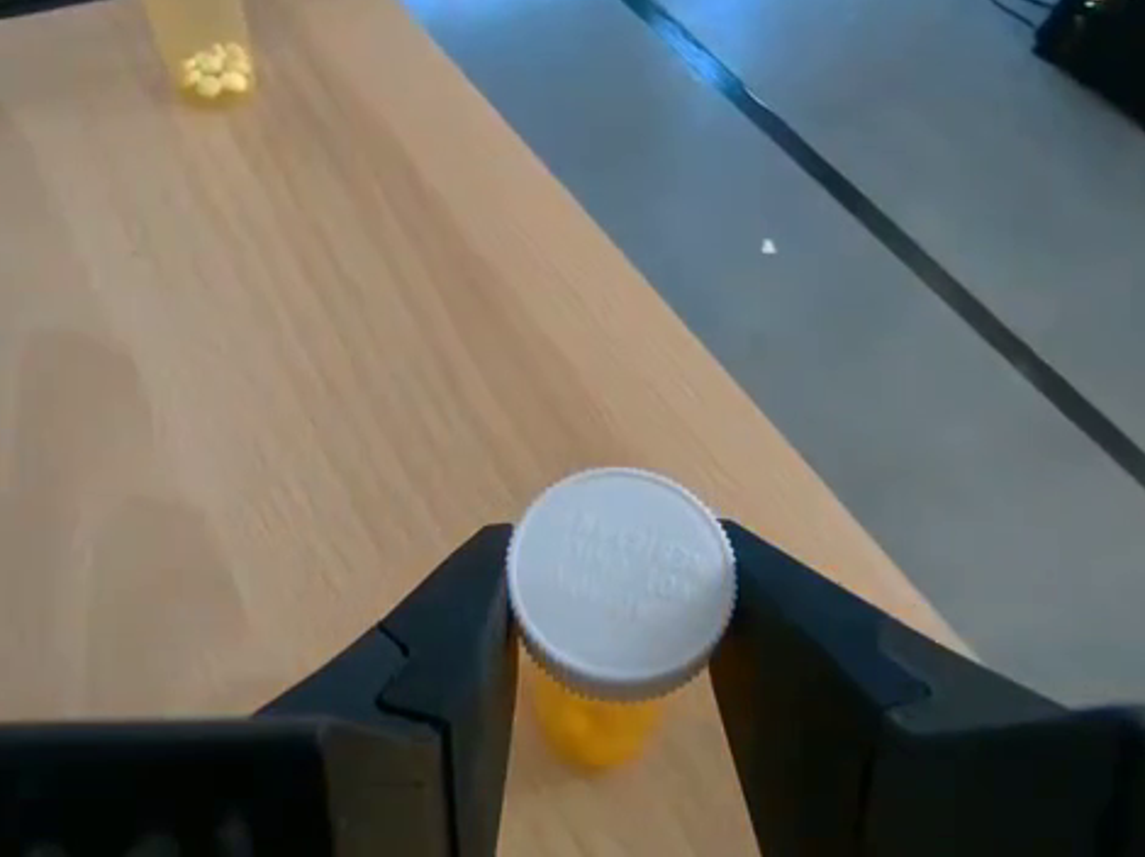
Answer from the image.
- What's the distance from my viewpoint to the white cap located at (617, 590) (centimeters)? Leave out the unit.
= 8.8
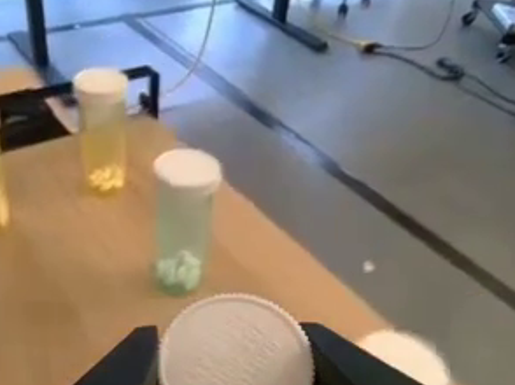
- What's the distance from my viewpoint to the green bottle located at (181, 219) (centimeters)? Leave out the unit.
= 23.1
